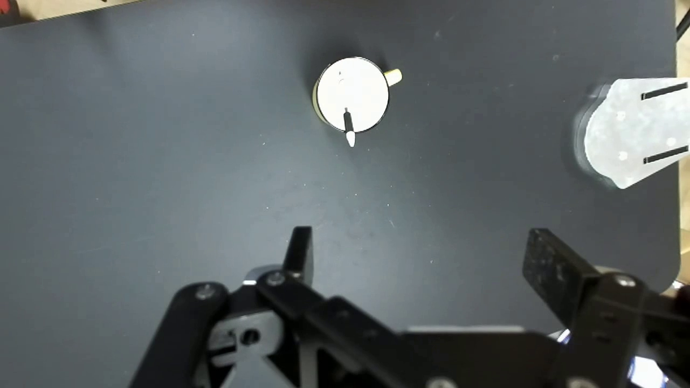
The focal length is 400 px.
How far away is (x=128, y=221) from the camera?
0.558 m

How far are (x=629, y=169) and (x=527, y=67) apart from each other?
26.7cm

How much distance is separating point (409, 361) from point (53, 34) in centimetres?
61.4

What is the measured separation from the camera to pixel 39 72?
0.501 metres

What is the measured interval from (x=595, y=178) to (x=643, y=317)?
2.336 feet

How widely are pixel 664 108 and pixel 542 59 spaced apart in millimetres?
248

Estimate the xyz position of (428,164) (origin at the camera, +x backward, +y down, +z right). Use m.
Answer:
(-0.635, -0.051, 0.131)

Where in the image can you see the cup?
(363,89)

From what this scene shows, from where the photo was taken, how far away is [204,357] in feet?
0.285

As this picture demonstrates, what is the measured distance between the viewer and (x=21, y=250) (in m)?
0.537

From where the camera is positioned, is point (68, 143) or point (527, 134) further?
point (527, 134)

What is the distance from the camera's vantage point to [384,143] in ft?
2.009

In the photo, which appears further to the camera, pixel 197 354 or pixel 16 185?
pixel 16 185

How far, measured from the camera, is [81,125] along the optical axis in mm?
522

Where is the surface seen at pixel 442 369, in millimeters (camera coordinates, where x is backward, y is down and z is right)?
(-73, 32, 18)

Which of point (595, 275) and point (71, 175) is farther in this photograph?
point (71, 175)

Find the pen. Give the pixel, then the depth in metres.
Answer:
(348, 123), 0.500 metres

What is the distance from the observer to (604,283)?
0.116 metres

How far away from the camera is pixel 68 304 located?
56.4cm
